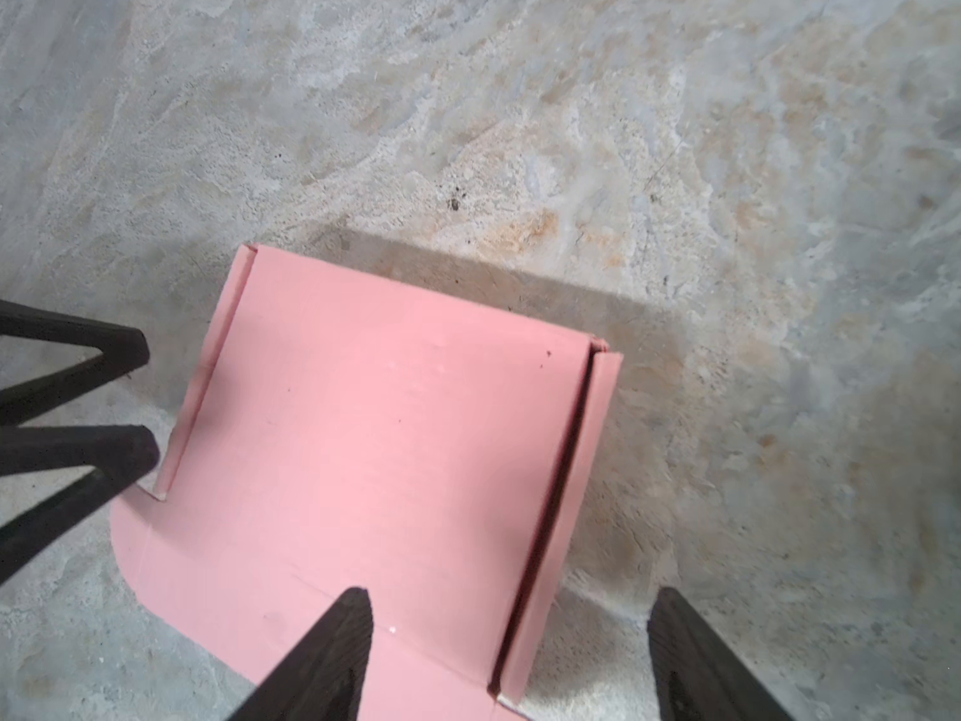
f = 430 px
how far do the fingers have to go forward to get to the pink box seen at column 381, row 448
57 mm from the fingertips.
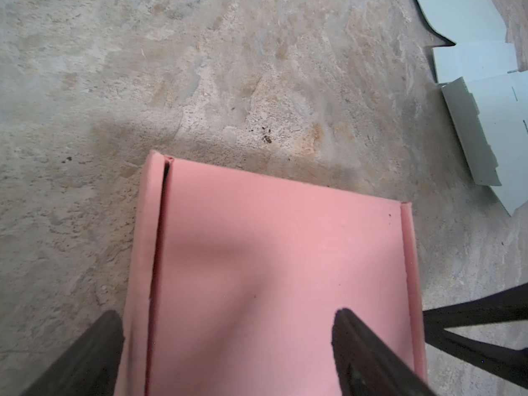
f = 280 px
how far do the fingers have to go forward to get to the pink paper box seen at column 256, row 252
28 mm from the fingertips.
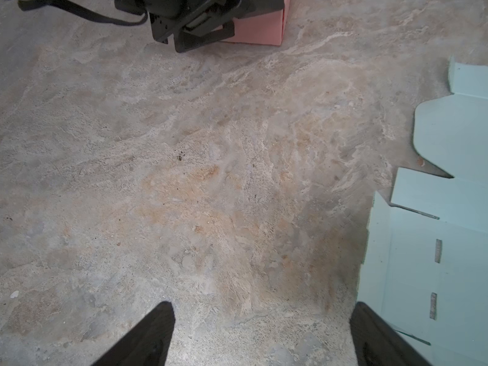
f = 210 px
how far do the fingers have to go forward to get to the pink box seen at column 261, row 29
262 mm from the fingertips.
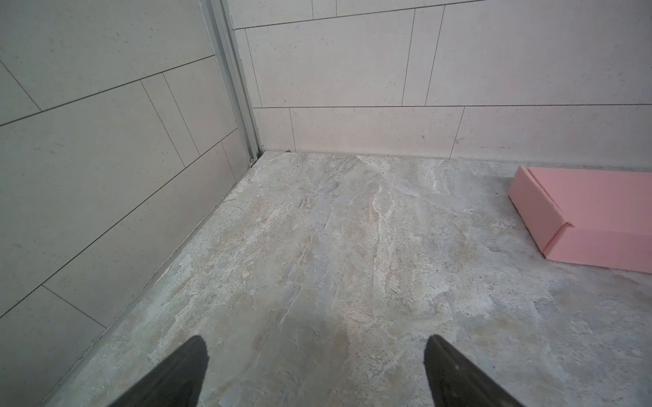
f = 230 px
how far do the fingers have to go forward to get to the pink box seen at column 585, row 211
138 mm from the fingertips.
